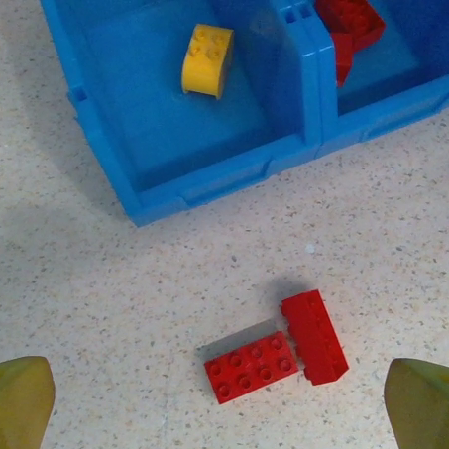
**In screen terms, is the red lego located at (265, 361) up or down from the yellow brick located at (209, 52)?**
down

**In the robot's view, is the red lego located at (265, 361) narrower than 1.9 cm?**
no

